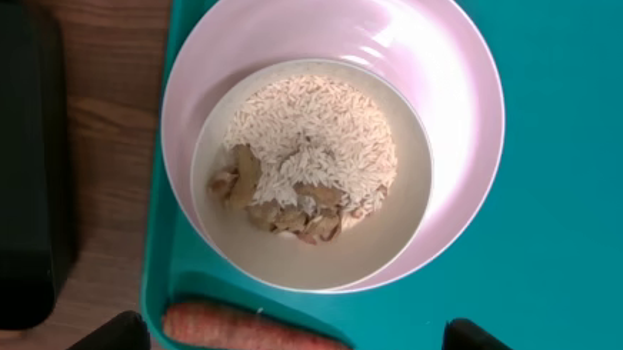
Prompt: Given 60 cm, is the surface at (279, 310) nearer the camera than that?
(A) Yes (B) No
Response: (A)

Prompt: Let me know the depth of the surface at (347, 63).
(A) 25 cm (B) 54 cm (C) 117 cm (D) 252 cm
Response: (A)

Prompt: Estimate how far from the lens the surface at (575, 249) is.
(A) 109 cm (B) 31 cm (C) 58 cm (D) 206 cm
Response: (B)

